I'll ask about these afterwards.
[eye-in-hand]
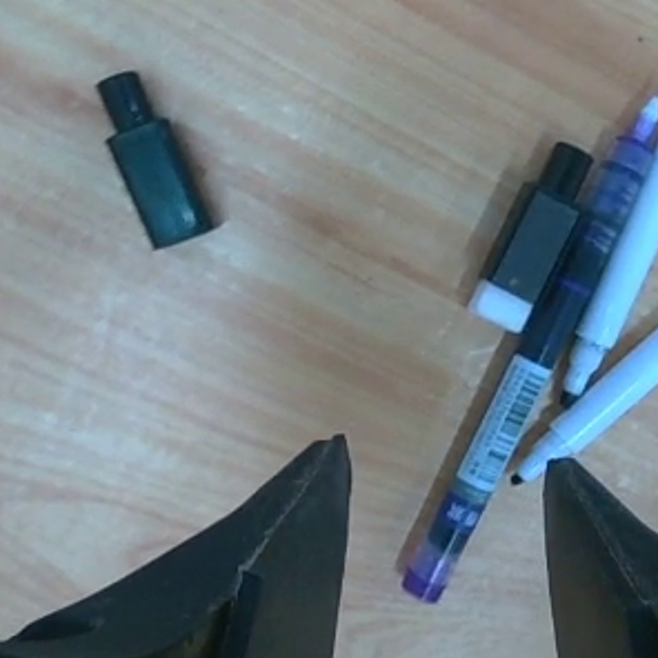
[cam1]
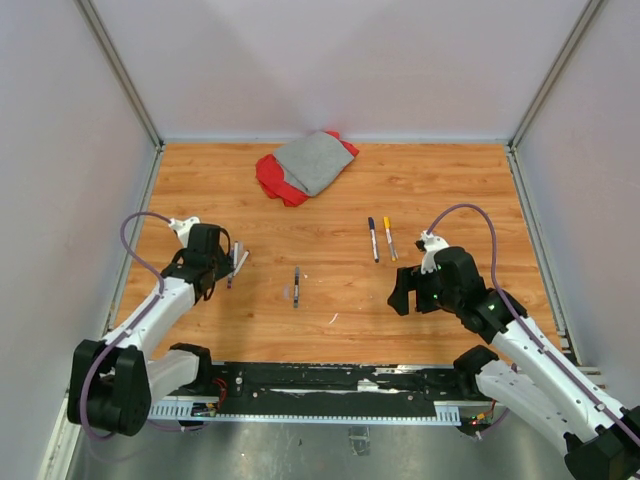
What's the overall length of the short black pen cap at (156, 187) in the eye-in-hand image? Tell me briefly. I'd put the short black pen cap at (156, 187) in the eye-in-hand image at 33 mm.
